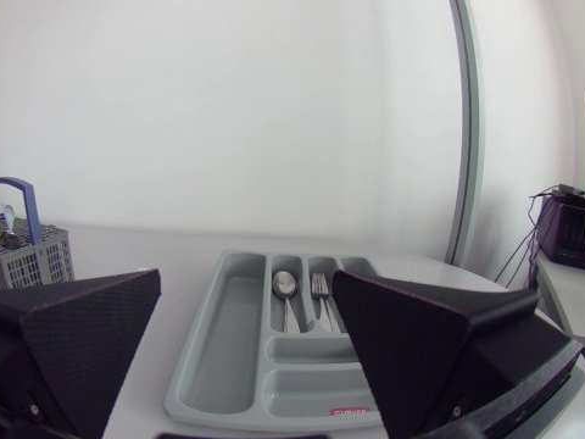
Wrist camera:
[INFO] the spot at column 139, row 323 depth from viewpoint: 7.5 centimetres
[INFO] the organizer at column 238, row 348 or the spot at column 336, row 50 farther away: the spot at column 336, row 50
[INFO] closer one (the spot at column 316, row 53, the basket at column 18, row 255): the basket at column 18, row 255
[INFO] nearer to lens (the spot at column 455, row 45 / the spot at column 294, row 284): the spot at column 294, row 284
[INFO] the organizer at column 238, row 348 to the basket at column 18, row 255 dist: 33.7 centimetres
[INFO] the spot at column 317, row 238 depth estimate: 84.3 centimetres
